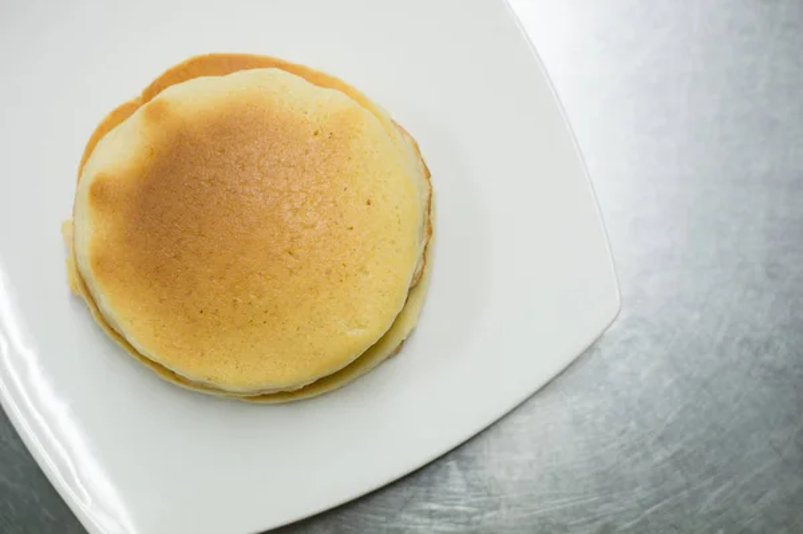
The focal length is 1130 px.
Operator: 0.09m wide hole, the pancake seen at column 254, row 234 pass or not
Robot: No.
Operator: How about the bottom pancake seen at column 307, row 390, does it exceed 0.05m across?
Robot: Yes.
